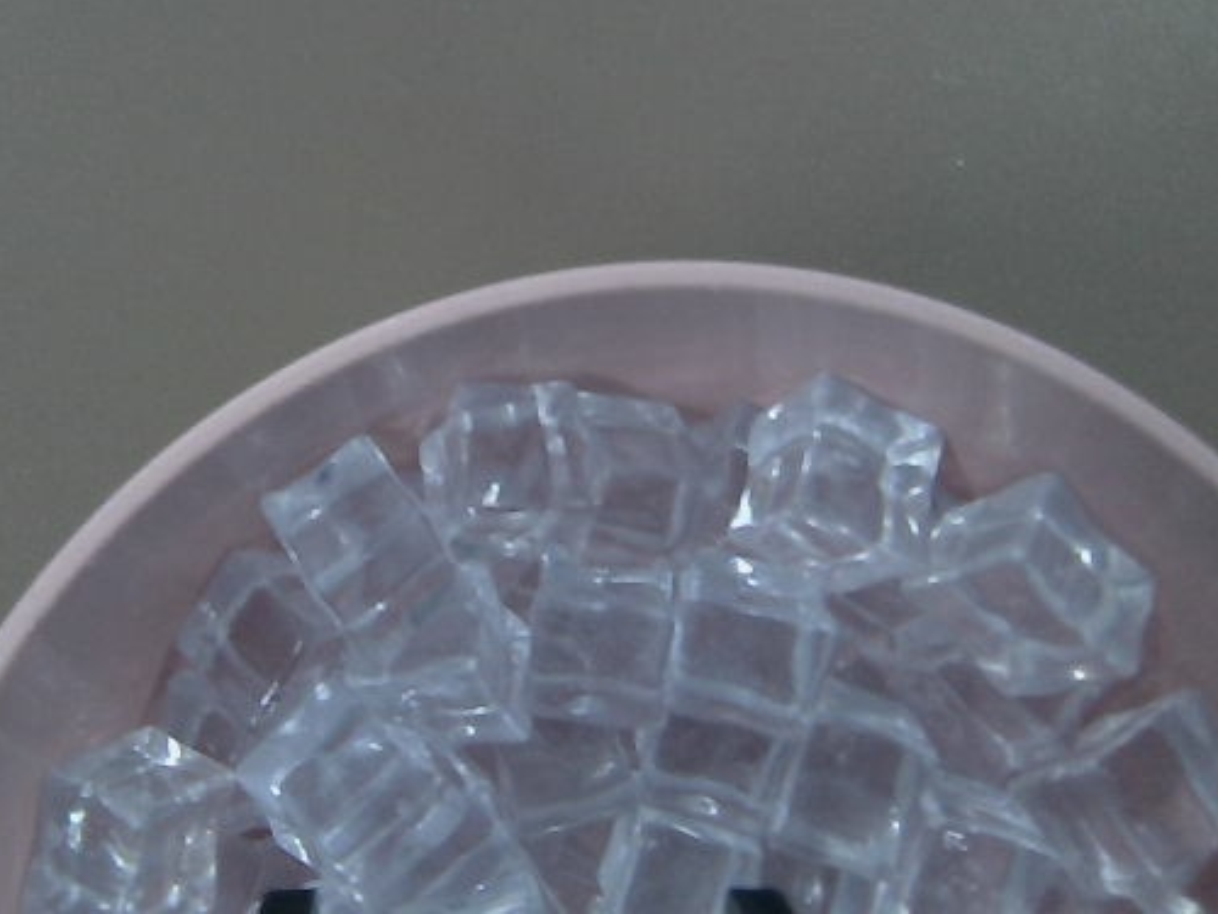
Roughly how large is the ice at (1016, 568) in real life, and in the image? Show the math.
Real span ≈ 3.3 cm
Endpoints: (958, 510), (1123, 675)
Span in pixels = √((1123 - 958)² + (675 - 510)²) = 233 px
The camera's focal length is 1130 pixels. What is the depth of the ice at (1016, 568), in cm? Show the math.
Depth = focal length · real span / span in pixels = 1130 · 3.3 / 233 = 16.0 cm
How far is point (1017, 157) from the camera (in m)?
0.247
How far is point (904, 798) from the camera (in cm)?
17.5
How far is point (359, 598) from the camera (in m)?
0.170
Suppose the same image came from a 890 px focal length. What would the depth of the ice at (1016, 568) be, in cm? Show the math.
Depth = focal length · real span / span in pixels = 890 · 3.3 / 233 = 12.6 cm
